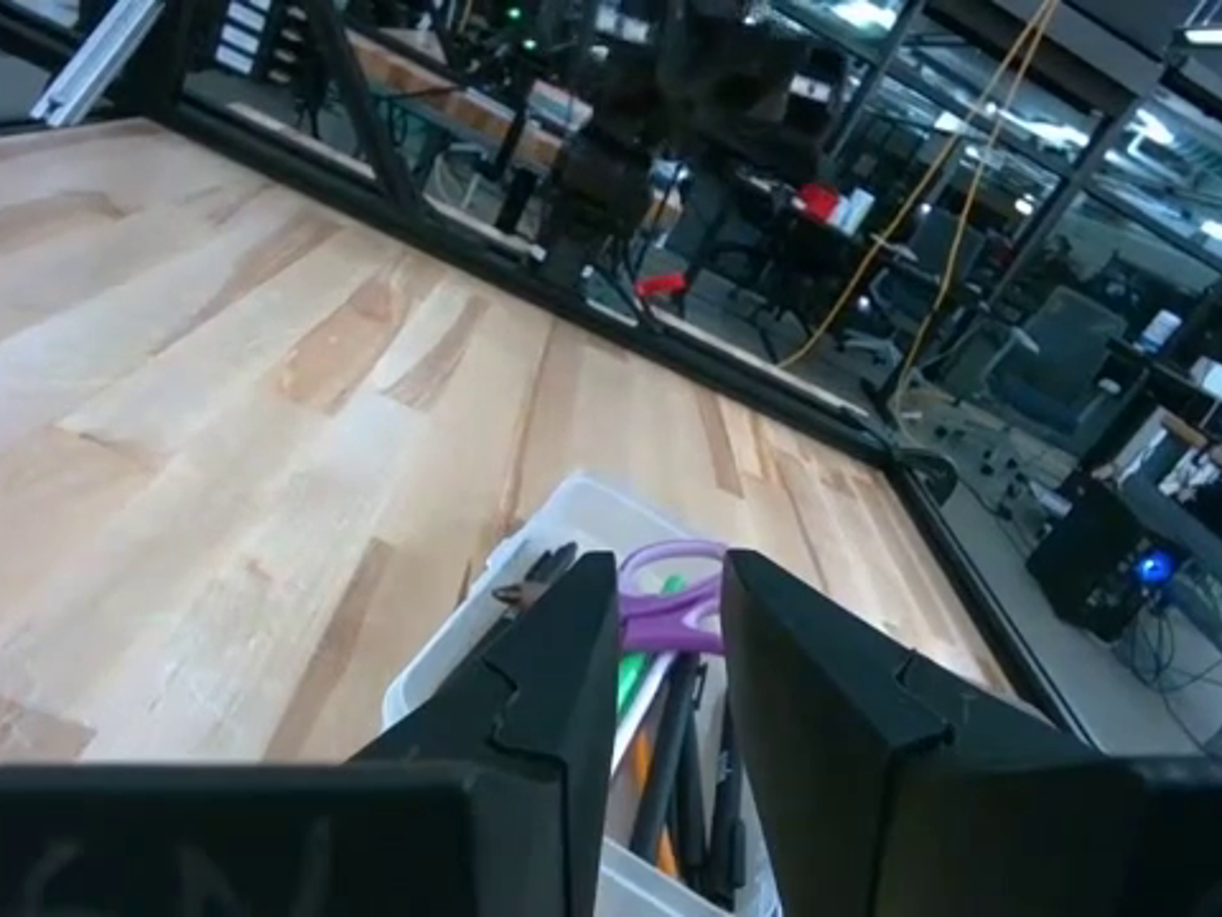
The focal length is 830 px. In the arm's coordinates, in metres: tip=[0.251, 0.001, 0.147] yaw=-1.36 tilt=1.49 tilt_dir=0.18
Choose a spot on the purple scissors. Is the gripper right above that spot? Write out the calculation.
Purple scissors: pixel (675, 607)
Spot straight below the gripper: below the image
Error right in the image ≈ 0.075 m
Error up in the image ≈ 0.200 m
Image right, in the arm's axes = (cos(yaw), sin(yaw)) = (cos(-1.36), sin(-1.36)) = (0.209, -0.978)
Image up, in the arm's axes = (-sin(yaw), cos(yaw)) = (0.978, 0.209)
Move = error right × image right + error up × image up = 0.075 × (0.209, -0.978) + 0.200 × (0.978, 0.209) = (0.211, -0.032) m
Goal = tip + move = (0.251, 0.001) + (0.211, -0.032) = (0.462, -0.031) m
Distance to move = √(0.211² + (-0.032)²) = 0.213 m
Lined up (within 0.02 m)? 0.213 ≥ 0.02, so no
